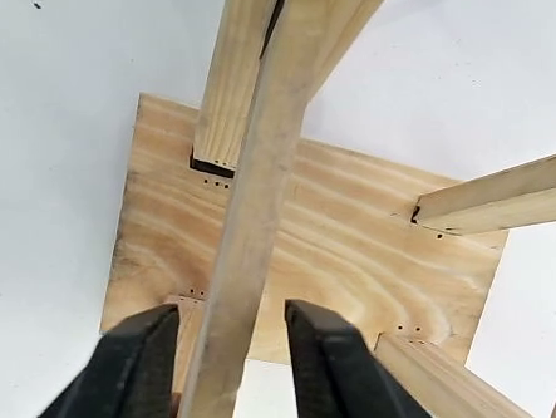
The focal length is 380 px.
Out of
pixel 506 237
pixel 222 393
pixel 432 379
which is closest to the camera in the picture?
pixel 222 393

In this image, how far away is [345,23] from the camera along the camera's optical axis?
12.3 cm

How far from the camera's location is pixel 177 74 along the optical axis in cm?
22.1

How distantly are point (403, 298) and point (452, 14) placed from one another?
179 mm

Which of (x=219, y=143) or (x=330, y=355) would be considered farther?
(x=219, y=143)

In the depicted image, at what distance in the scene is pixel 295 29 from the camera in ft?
0.339

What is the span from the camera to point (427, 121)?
10.08 inches

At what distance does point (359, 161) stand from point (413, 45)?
8.7 cm

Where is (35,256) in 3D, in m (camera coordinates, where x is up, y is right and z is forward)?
(-0.025, -0.132, 0.197)

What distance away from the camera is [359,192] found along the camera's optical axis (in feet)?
0.731

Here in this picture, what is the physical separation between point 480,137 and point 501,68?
48 mm

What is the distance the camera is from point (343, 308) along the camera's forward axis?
0.207 meters

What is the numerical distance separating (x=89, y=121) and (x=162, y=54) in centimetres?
5.4

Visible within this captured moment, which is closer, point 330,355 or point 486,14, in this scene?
point 330,355

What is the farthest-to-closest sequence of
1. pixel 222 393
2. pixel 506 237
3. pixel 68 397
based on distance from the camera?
pixel 506 237
pixel 222 393
pixel 68 397

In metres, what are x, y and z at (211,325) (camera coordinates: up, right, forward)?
(-0.027, -0.016, 0.086)

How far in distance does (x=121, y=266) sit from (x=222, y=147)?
79 millimetres

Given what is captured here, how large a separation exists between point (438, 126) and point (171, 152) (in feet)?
0.543

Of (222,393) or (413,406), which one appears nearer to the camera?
(413,406)

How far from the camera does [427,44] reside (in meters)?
0.263

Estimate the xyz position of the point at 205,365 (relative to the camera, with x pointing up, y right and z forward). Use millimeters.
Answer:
(-37, -17, 84)

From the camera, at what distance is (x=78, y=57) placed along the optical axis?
0.212 metres

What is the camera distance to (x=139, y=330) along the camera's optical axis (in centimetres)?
7.4
